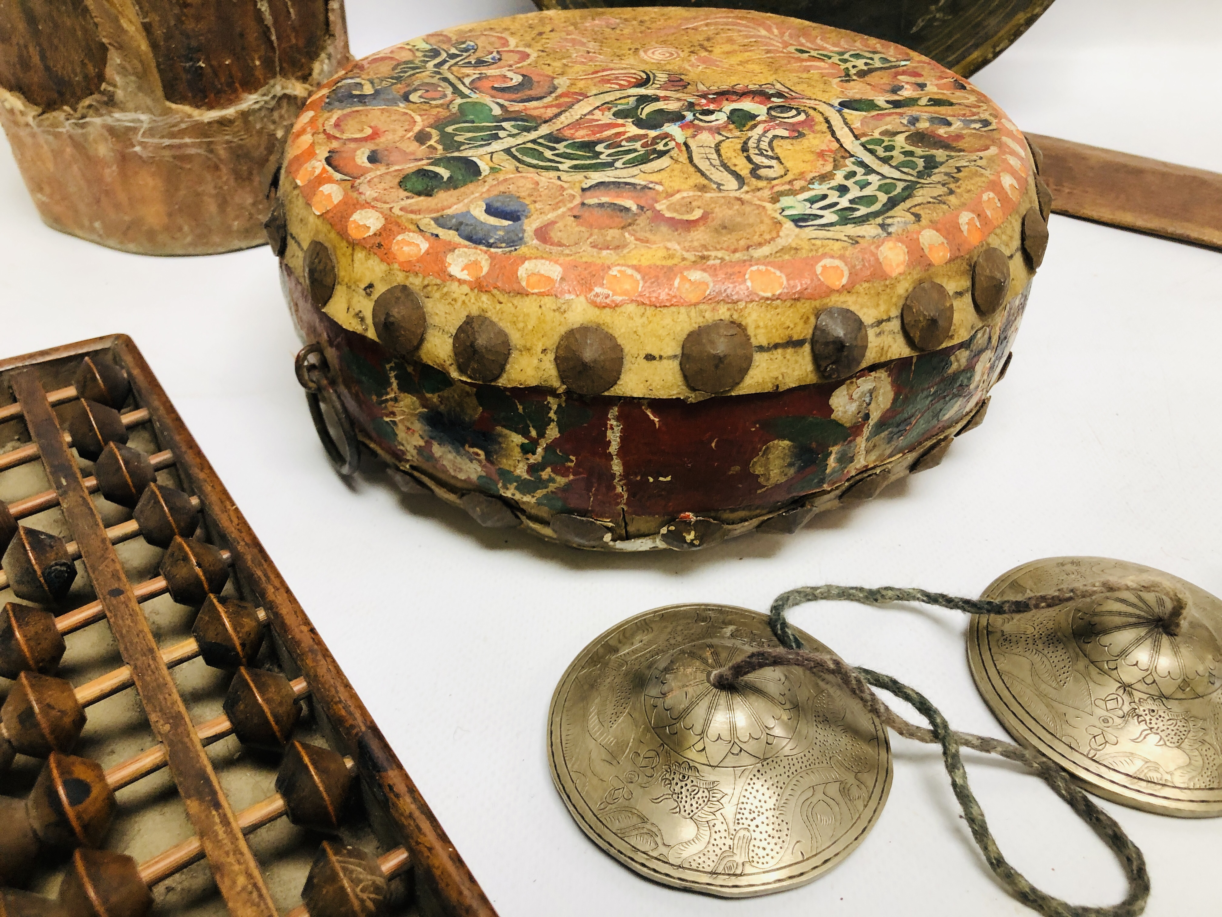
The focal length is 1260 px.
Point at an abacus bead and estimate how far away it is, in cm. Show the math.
Pixel: (71, 802)
Edge pixels: (68, 754), (72, 848)
Span in pixels = √((72 − 68)² + (848 − 754)²) = 94 px
Real span ≈ 1.8 cm
Distance from the camera = focal length × real span / span in pixels = 1260 × 1.8 / 94 = 24.1 cm
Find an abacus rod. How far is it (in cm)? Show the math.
Pixel: (196, 849)
Edge pixels: (142, 878), (355, 763)
Span in pixels = √((355 − 142)² + (878 − 763)²) = 242 px
Real span ≈ 4.8 cm
Distance from the camera = focal length × real span / span in pixels = 1260 × 4.8 / 242 = 25.0 cm
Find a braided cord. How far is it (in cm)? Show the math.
Pixel: (963, 603)
Edge pixels: (772, 606), (1183, 596)
Span in pixels = √((1183 − 772)² + (606 − 596)²) = 411 px
Real span ≈ 10.1 cm
Distance from the camera = focal length × real span / span in pixels = 1260 × 10.1 / 411 = 31.0 cm
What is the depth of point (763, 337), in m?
0.269
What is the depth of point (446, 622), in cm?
32.2
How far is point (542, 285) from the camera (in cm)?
27.0
